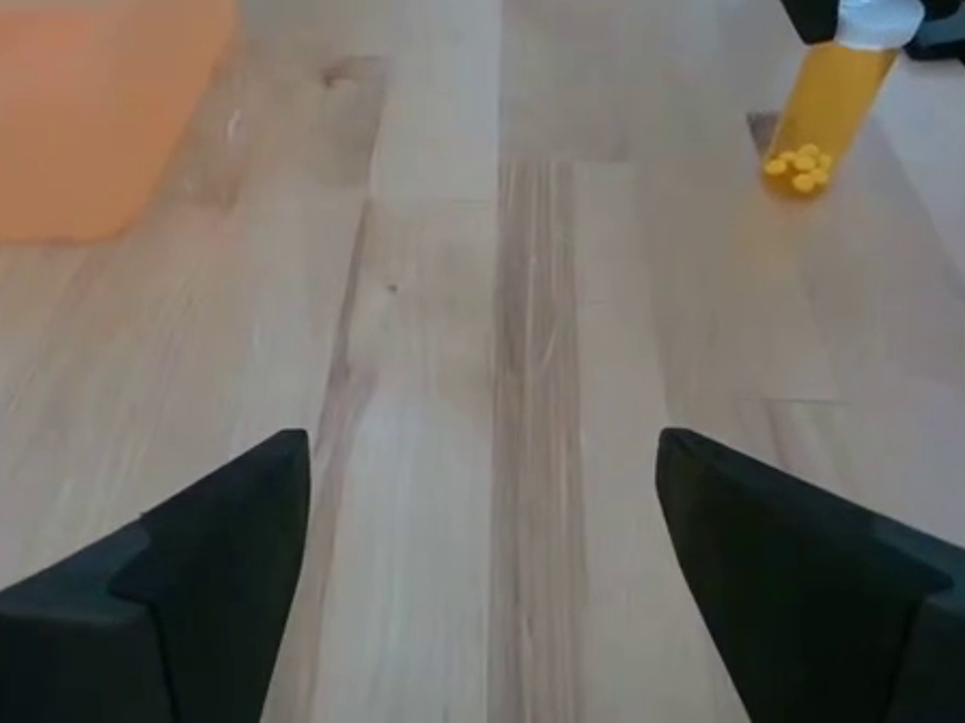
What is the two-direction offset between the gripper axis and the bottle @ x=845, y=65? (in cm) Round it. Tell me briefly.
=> Go 11 cm right and 6 cm up.
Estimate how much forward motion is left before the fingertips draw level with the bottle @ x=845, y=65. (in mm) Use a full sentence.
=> Ignoring sideways offset, the bottle @ x=845, y=65 is ahead of the fingertips along the tool axis by 118 mm.
